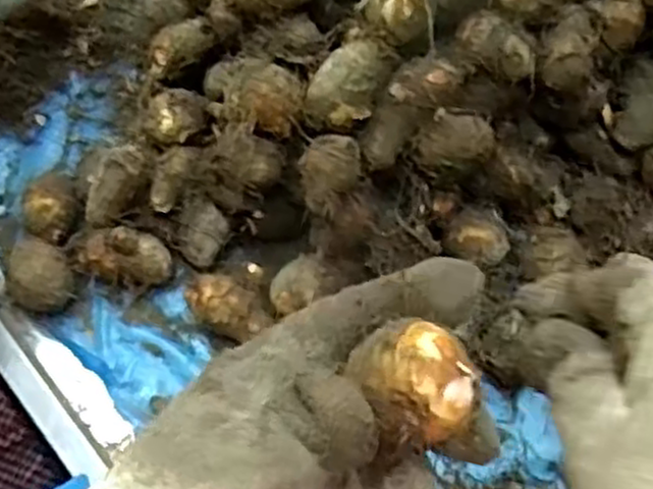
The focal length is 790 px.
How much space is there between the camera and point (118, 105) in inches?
26.83

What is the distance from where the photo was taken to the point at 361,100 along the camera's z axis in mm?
489

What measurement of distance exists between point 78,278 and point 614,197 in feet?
1.257

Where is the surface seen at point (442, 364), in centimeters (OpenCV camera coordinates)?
(3.6, 3.7, 24.2)

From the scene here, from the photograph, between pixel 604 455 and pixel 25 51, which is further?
pixel 25 51

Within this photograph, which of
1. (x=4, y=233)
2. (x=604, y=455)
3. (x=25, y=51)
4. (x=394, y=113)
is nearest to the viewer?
(x=604, y=455)

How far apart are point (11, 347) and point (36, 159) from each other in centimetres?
18.2

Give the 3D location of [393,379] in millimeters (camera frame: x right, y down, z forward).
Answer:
(21, 41, 243)

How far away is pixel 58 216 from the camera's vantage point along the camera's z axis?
59.2 cm

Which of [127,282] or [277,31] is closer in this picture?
[277,31]

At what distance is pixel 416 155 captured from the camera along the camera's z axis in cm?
51.3

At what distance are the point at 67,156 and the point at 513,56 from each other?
1.217 ft

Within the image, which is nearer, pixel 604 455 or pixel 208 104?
pixel 604 455

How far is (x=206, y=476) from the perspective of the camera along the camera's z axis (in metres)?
0.258

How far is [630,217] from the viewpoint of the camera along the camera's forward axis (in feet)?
1.792

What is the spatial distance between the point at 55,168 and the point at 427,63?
32.8 cm

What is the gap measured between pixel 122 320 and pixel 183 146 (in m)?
0.135

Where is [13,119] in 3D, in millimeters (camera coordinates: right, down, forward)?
(-265, -106, 674)

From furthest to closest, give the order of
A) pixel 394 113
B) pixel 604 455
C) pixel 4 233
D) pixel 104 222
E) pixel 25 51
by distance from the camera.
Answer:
pixel 25 51, pixel 4 233, pixel 104 222, pixel 394 113, pixel 604 455

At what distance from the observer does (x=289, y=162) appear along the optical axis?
0.514m

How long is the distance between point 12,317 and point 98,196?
111 mm

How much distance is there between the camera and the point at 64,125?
0.677 meters

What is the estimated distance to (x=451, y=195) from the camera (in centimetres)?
53.8
